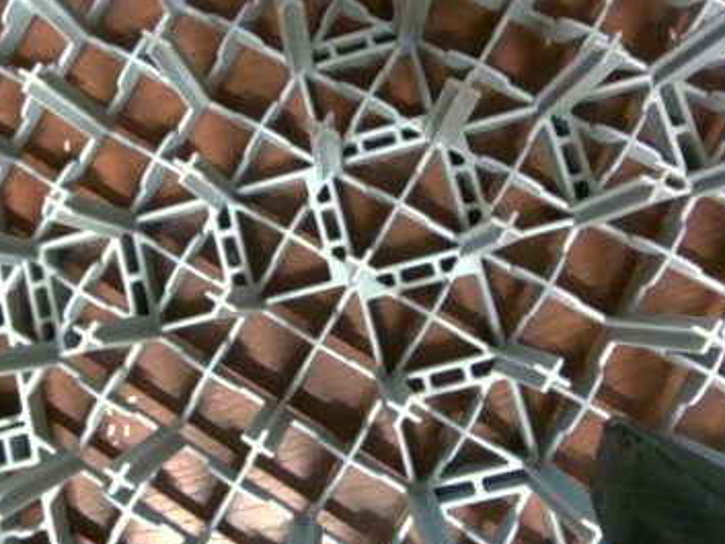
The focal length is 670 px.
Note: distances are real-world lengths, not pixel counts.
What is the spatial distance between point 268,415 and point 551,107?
19.3cm

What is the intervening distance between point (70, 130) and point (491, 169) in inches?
8.43

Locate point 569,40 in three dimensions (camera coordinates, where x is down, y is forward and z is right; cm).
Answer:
(-11.0, 32.6, 9.6)

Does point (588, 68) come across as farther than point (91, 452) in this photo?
No

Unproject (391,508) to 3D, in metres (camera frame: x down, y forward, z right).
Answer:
(0.111, 0.326, 0.012)

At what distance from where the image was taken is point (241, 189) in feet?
1.049

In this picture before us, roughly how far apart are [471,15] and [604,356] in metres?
0.172

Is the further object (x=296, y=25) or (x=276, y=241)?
(x=276, y=241)

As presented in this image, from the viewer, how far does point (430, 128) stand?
1.027ft

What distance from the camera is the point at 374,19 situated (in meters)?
0.324

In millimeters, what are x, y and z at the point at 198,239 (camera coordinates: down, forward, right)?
(-16, 317, -80)

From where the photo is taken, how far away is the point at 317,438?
0.313 meters

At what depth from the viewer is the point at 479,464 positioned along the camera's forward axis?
1.046ft

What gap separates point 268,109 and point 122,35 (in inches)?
3.52

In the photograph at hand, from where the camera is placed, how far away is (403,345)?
322 mm

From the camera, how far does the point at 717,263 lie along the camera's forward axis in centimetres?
32.7

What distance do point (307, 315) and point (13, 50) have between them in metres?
0.215

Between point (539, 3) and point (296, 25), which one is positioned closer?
point (296, 25)

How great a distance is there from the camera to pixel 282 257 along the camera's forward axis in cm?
32.2

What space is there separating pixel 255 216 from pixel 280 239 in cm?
1.7

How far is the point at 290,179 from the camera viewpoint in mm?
319
